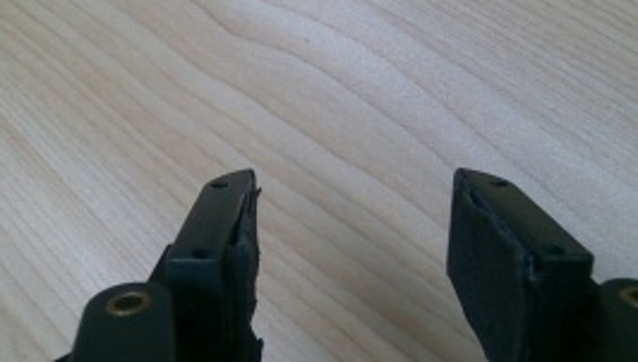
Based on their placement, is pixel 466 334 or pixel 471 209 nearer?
pixel 471 209

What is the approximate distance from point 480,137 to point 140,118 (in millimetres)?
102

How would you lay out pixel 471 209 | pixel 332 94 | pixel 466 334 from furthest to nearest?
pixel 332 94, pixel 466 334, pixel 471 209

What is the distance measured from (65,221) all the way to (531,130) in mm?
138

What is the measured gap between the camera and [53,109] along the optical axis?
16.5 centimetres

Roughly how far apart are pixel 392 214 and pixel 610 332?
0.271 feet

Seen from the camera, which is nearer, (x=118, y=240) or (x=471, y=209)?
(x=471, y=209)

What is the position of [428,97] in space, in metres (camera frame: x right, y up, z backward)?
(0.032, 0.024, -0.152)

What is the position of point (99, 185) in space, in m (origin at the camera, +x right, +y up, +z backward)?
(-0.066, -0.001, -0.156)

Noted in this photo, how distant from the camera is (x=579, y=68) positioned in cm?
14.9

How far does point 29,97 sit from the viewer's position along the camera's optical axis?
0.168 m

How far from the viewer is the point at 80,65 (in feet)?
0.553

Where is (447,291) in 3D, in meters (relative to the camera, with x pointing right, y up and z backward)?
(0.033, -0.029, -0.137)

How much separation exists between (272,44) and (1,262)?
0.105 metres

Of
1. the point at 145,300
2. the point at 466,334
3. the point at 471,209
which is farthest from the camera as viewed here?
the point at 466,334

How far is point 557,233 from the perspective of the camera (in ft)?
0.246

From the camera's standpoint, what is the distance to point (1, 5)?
0.179 m

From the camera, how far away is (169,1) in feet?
0.562

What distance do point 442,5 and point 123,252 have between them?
0.120m

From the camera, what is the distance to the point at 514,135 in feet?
0.479

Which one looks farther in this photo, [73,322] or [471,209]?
[73,322]

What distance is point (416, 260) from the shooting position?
0.140 meters
